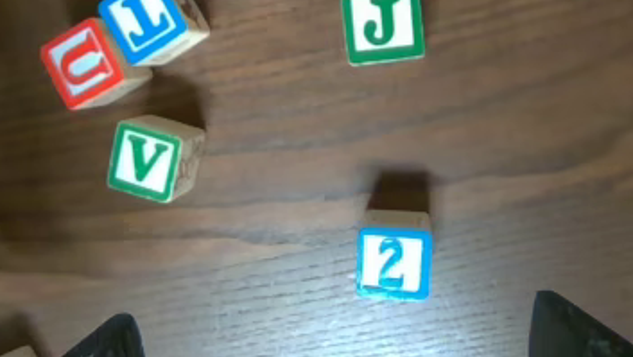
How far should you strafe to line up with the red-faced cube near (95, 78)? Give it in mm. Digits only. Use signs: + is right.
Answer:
-96
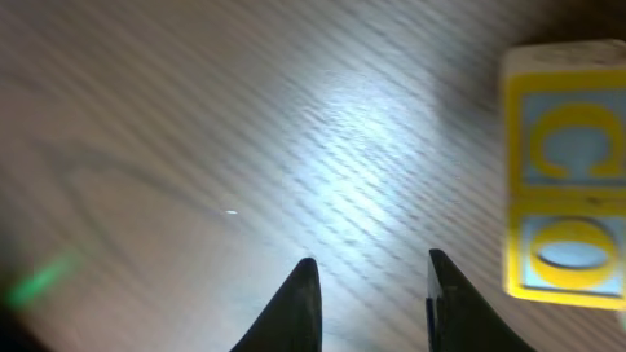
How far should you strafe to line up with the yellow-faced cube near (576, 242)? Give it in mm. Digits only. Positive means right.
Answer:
49
